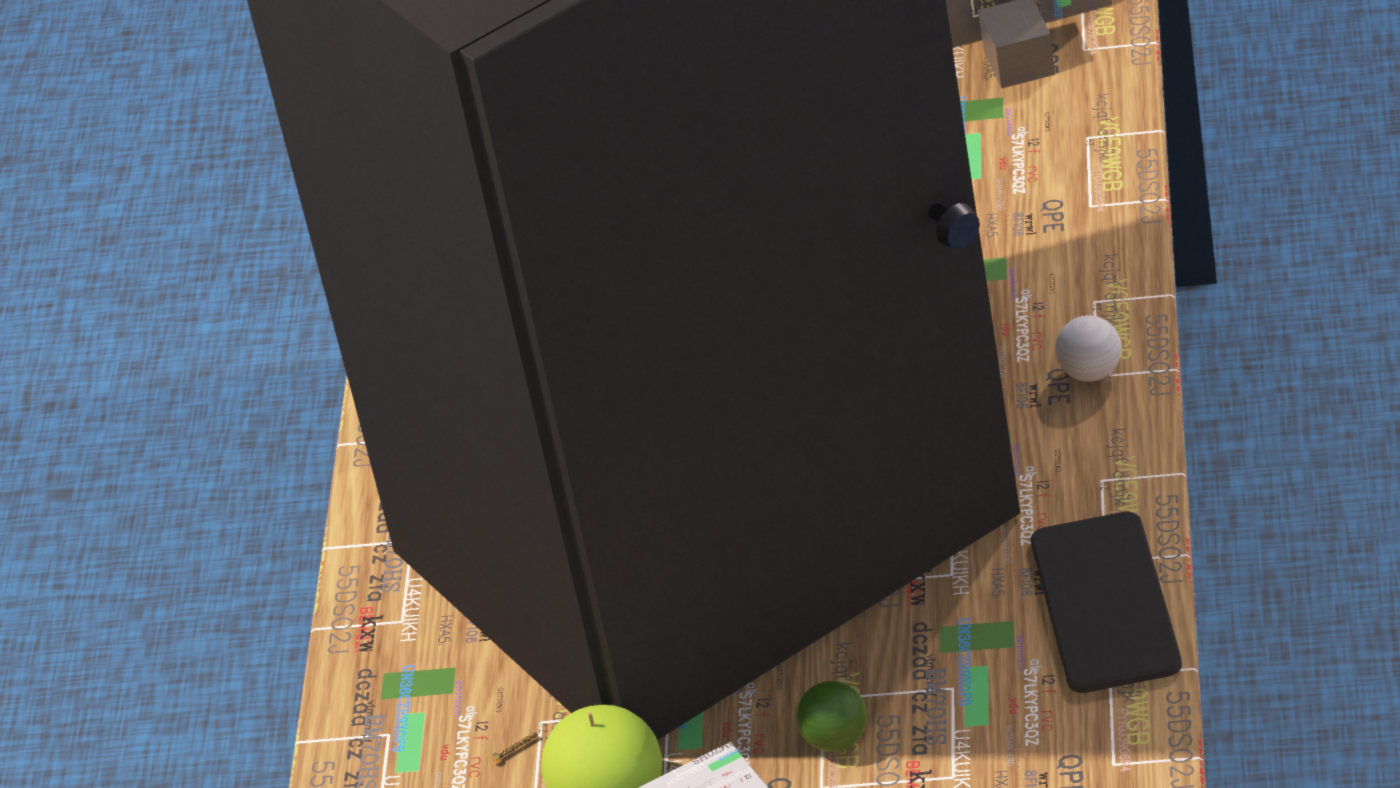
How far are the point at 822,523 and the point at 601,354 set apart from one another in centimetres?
24.8

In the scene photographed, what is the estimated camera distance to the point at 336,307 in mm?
2906

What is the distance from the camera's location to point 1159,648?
2870 millimetres

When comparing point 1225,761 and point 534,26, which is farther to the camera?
point 1225,761

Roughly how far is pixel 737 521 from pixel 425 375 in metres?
0.21

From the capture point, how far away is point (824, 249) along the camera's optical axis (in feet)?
9.06

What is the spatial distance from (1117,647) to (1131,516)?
4.59 inches

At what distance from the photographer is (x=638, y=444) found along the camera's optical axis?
108.18 inches

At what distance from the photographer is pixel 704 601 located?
2848 millimetres

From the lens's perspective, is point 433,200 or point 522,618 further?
point 522,618

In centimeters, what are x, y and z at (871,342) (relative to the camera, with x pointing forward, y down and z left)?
(282.6, -3.1, -10.3)

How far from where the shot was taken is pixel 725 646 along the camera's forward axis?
2.88 metres

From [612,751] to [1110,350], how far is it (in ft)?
1.55

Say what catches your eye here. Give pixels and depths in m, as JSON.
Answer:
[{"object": "block", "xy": [1016, 42], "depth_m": 3.300}, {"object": "ball", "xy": [1088, 348], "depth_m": 3.046}]

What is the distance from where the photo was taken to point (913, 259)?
9.228 ft

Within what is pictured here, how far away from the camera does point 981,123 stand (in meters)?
3.30

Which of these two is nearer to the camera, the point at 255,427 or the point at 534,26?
the point at 534,26

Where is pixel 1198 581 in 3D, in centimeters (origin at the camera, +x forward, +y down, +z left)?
(402.7, 16.0, -42.6)
